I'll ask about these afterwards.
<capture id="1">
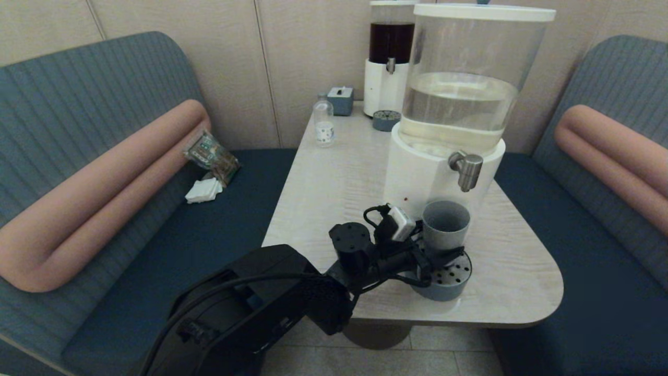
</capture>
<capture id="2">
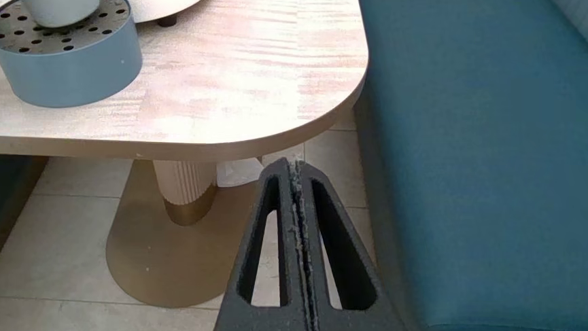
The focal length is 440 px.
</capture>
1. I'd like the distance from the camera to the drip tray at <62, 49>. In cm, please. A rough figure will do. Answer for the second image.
Approximately 33 cm.
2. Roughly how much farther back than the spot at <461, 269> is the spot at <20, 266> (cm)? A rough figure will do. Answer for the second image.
The gap is 41 cm.
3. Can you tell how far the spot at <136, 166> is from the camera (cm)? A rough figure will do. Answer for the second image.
Roughly 130 cm from the viewpoint.
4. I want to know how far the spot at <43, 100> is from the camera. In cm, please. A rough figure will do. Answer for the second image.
About 34 cm.
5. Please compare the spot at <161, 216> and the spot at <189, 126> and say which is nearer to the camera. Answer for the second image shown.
That's the spot at <189, 126>.
